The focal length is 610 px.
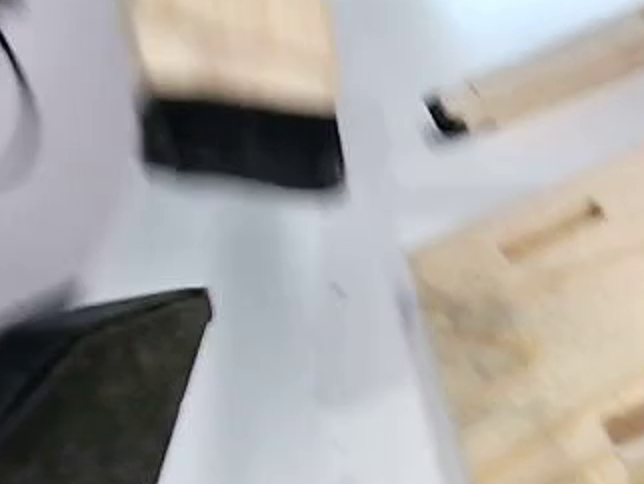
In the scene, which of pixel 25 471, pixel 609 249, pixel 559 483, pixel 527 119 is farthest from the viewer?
pixel 527 119

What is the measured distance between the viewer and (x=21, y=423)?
6.2 centimetres

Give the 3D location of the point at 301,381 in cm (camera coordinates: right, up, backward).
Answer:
(-0.8, -5.2, -22.8)

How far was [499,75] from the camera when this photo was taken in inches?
12.39

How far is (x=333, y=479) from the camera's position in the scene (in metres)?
0.186

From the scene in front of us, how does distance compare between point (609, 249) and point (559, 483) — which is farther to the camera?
point (609, 249)

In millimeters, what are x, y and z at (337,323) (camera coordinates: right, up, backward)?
(6, -33, -244)

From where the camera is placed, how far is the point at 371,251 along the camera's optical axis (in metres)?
0.271

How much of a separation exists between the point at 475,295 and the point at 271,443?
87mm

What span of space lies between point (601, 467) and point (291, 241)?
20.8 cm

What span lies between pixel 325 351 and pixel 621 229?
4.62 inches

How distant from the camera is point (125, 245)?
0.400 m

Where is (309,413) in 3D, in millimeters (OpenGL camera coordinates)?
(-5, -60, -213)

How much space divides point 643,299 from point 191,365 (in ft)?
0.395

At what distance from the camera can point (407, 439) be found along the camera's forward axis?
0.184 metres

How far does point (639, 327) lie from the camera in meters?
0.147

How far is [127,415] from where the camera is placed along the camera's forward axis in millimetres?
79

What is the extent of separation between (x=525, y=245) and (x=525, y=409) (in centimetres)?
6.5

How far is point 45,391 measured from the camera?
6.5 centimetres

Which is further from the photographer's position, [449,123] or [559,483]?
[449,123]

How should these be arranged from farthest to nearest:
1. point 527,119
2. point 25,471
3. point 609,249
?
1. point 527,119
2. point 609,249
3. point 25,471

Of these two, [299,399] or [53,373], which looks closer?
[53,373]

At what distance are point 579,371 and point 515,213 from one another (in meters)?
0.076
